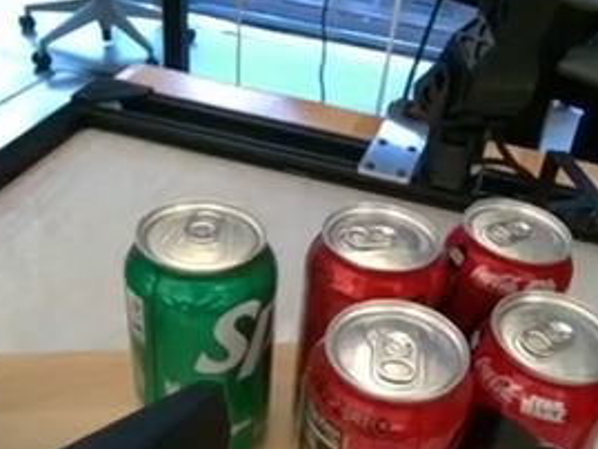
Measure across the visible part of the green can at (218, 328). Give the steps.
True size ~ 6.2 cm
Edges: (127, 328), (274, 328)
Apparent size = 274 - 127 = 147 px
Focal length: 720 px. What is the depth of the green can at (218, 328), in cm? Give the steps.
Distance = focal length * true size / apparent size = 720 * 6.2 / 147 = 30.4 cm
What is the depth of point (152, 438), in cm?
8.5
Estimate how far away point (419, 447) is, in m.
0.256
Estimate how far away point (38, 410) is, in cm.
36.7
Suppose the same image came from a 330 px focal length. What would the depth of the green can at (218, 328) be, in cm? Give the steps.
Distance = focal length * true size / apparent size = 330 * 6.2 / 147 = 13.9 cm
